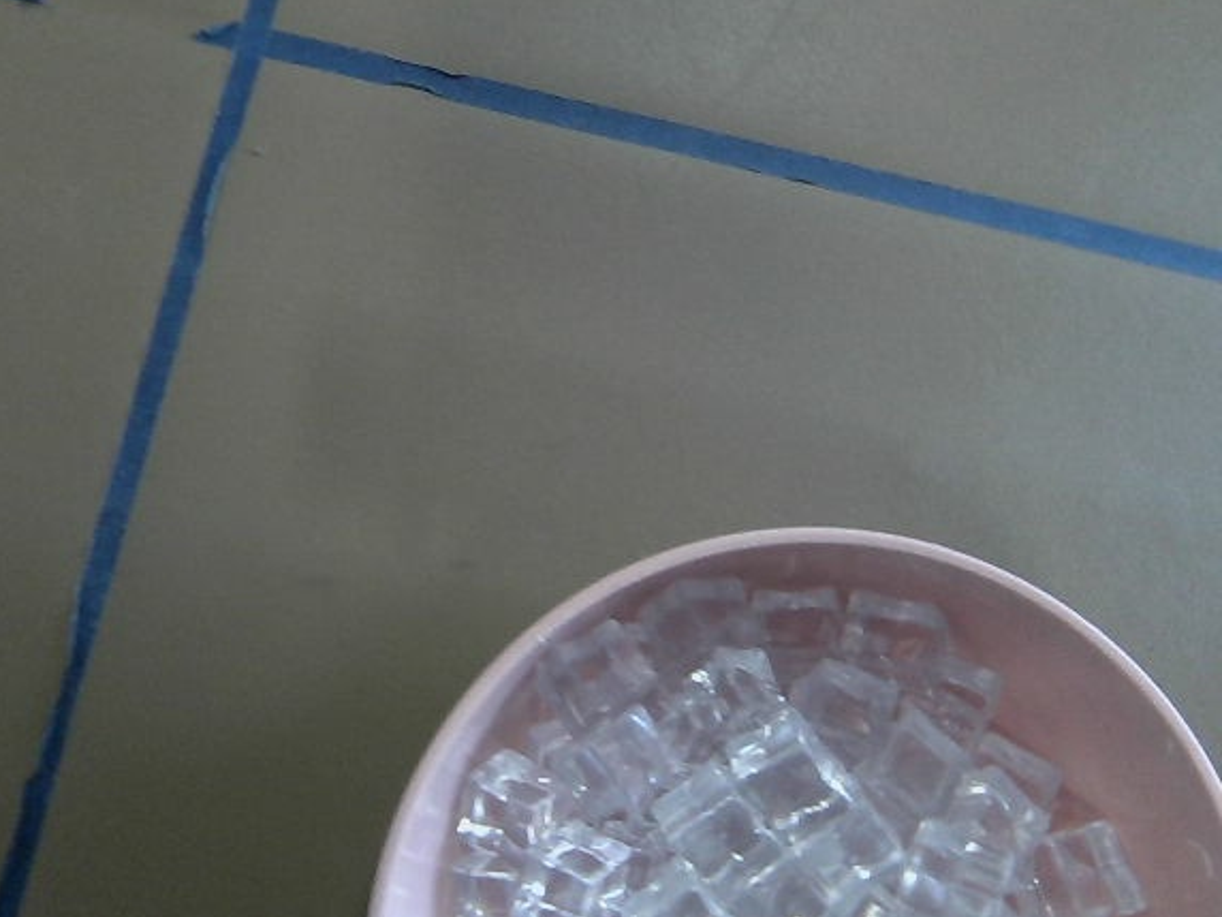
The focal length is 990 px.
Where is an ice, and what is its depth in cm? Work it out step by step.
Location: (849, 704)
Endpoints: (818, 663), (881, 738)
Span in the image = sqrt((881 - 818)**2 + (738 - 663)**2) = 98 px
Real span ~ 2.5 cm
Distance = focal length * real span / span in the image = 990 * 2.5 / 98 = 25.3 cm
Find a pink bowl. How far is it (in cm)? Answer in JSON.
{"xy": [1082, 704], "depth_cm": 24.7}
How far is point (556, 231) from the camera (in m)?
0.331
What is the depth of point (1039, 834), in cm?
26.2
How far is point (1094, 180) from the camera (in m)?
0.329
